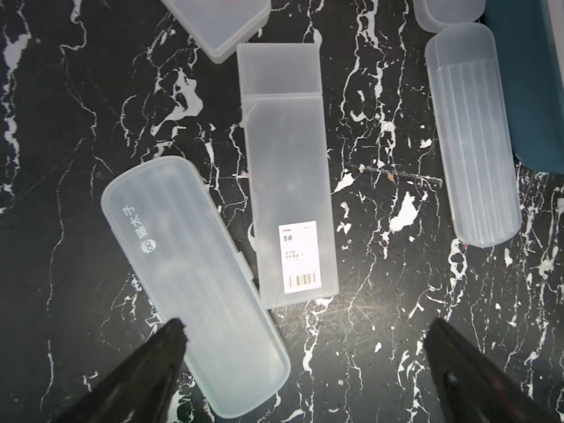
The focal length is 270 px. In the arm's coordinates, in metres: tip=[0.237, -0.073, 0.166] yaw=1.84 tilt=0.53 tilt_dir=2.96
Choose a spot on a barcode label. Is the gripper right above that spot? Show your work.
Barcode label: pixel (299, 249)
Going straight down, the gripper lands at: (269, 247)
Gap right in the image ≈ 0.026 m
Gap up in the image ≈ -0.003 m
Image right, in the arm's axes = (cos(yaw), sin(yaw)) = (cos(1.84), sin(1.84)) = (-0.266, 0.964)
Image up, in the arm's axes = (-sin(yaw), cos(yaw)) = (-0.964, -0.266)
Move = gap right * image right + gap up * image up = 0.026 * (-0.266, 0.964) + (-0.003) * (-0.964, -0.266) = (-0.004, 0.026) m
Target = tip + move = (0.237, -0.073) + (-0.004, 0.026) = (0.233, -0.047) m
Distance to move = sqrt((-0.004)^2 + 0.026^2) = 0.026 m
Lined up (within 0.02 m)? 0.026 >= 0.02, so no
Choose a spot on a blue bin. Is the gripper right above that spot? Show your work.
Blue bin: pixel (526, 91)
Going straight down, the gripper lands at: (269, 247)
Gap right in the image ≈ 0.250 m
Gap up in the image ≈ 0.134 m
Image right, in the arm's axes = (cos(yaw), sin(yaw)) = (cos(1.84), sin(1.84)) = (-0.266, 0.964)
Image up, in the arm's axes = (-sin(yaw), cos(yaw)) = (-0.964, -0.266)
Move = gap right * image right + gap up * image up = 0.250 * (-0.266, 0.964) + 0.134 * (-0.964, -0.266) = (-0.196, 0.205) m
Target = tip + move = (0.237, -0.073) + (-0.196, 0.205) = (0.041, 0.132) m
Distance to move = sqrt((-0.196)^2 + 0.205^2) = 0.284 m
Lined up (within 0.02 m)? 0.284 >= 0.02, so no
